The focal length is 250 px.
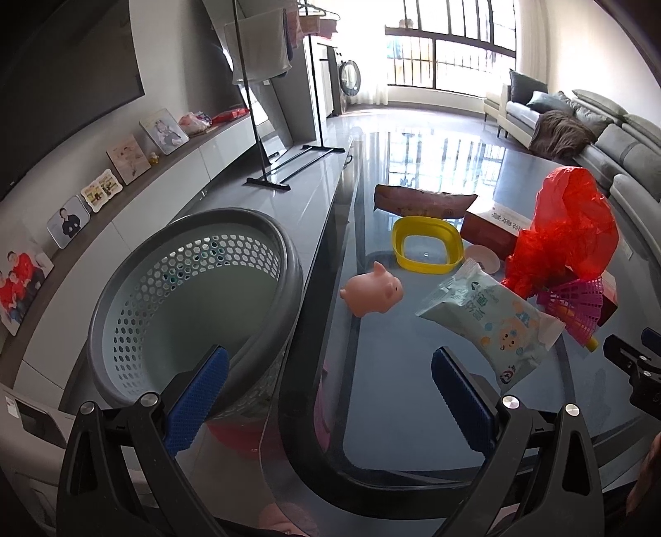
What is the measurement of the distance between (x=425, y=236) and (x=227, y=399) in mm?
241

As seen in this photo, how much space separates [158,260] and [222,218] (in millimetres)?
116

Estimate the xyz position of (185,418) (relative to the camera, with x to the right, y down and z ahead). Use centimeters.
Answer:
(-4.9, 4.8, 6.5)

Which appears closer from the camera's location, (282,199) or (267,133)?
(282,199)

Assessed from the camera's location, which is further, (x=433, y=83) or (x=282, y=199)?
(x=433, y=83)

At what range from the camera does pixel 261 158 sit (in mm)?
1210

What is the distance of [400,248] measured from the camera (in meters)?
0.249

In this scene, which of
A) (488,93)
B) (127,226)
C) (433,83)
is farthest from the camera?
(433,83)

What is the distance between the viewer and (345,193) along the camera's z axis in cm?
34.3

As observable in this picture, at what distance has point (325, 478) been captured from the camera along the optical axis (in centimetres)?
12.6

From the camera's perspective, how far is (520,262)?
167mm

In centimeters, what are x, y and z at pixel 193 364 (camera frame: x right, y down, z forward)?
(-23.2, 14.9, 36.7)

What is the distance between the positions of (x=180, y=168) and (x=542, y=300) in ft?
3.792

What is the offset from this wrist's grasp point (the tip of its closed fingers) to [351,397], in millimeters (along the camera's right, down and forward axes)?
(15, 52, 36)

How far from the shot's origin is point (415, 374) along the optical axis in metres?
0.172

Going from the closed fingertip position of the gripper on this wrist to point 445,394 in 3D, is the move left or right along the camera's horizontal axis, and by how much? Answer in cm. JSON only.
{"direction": "right", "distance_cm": 5.0}

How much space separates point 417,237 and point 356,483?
0.235m

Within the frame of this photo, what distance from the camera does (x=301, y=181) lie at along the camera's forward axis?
1.334m

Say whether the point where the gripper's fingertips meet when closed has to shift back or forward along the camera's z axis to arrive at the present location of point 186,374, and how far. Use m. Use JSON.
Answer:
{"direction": "back", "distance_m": 0.051}

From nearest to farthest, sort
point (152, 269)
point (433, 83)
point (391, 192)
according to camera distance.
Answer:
point (391, 192)
point (152, 269)
point (433, 83)

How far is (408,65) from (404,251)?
366.7cm

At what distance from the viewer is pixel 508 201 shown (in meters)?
0.315

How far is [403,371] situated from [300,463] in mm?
100

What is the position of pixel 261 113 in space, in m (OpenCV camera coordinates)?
(-0.476, -1.120, 1.432)

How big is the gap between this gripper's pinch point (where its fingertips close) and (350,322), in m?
0.079

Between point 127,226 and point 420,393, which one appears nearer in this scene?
point 420,393

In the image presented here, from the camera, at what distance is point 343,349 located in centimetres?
19.2
